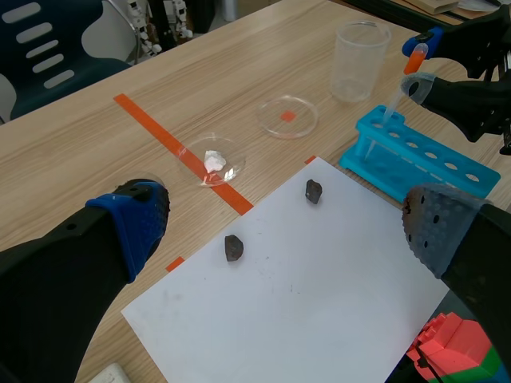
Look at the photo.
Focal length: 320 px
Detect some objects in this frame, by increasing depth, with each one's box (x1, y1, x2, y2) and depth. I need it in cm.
- red toy block: [407, 313, 491, 380], 24.8 cm
- white paper sheet: [123, 159, 447, 383], 31.8 cm
- dark gray stone: [225, 235, 244, 262], 32.4 cm
- dark gray stone: [305, 180, 323, 204], 36.6 cm
- blue test tube rack: [339, 105, 501, 202], 40.1 cm
- white crumpled piece: [204, 150, 227, 173], 40.4 cm
- clear plastic cup: [331, 21, 391, 102], 41.4 cm
- clear petri dish: [178, 133, 246, 187], 42.9 cm
- clear petri dish: [256, 95, 319, 139], 47.5 cm
- dark blue chair: [0, 0, 130, 119], 100.1 cm

